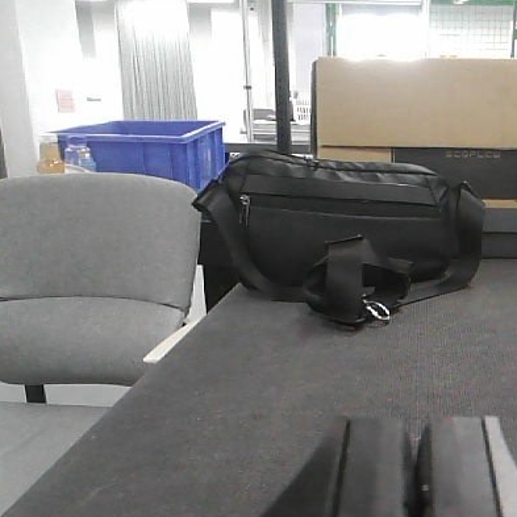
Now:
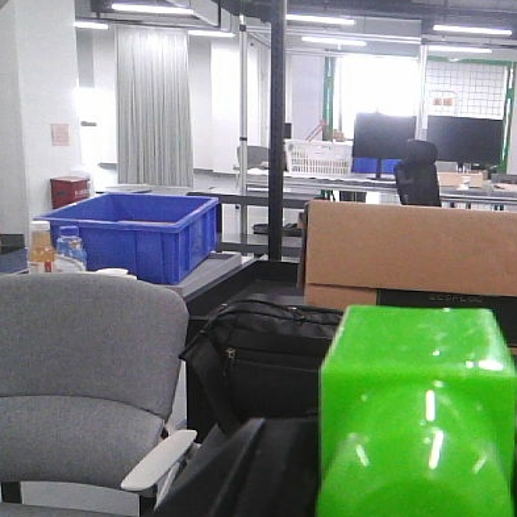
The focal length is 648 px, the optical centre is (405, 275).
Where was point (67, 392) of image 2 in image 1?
[85, 292]
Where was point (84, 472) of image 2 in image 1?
[107, 369]
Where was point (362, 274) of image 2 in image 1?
[375, 132]
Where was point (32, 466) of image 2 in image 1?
[55, 365]
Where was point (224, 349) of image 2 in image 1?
[238, 196]
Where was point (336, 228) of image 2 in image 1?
[345, 82]
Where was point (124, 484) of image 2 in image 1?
[146, 358]
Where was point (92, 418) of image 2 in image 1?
[112, 315]
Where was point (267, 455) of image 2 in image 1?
on the gripper
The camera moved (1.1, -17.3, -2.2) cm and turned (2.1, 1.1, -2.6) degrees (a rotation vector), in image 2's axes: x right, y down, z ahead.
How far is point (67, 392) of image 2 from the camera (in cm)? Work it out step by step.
Same point in image 1: (85, 292)
Lens distortion: small
Corrected for the turn = (85, 292) rotated by (-2.1, -1.1, 2.6) degrees = (68, 301)
Parallax in y = 301 - 392 = -91 px
Pixels from centre = 301 - 275 = 26 px
Depth = (focal length * move down - pixels from centre * move ahead) / parallax = (648 * (-17.3) - 26 * (-2.2)) / (-91) = (-11210.4 - (-57.2)) / (-91) = -11153.2 / (-91) = 122.6 cm
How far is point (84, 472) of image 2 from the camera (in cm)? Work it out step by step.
Same point in image 1: (107, 369)
Lens distortion: small
Corrected for the turn = (107, 369) rotated by (-2.1, -1.1, 2.6) degrees = (85, 380)
Parallax in y = 380 - 472 = -92 px
Pixels from centre = 380 - 275 = 105 px
Depth = (focal length * move down - pixels from centre * move ahead) / parallax = (648 * (-17.3) - 105 * (-2.2)) / (-92) = (-11210.4 - (-231)) / (-92) = -10979.4 / (-92) = 119.3 cm
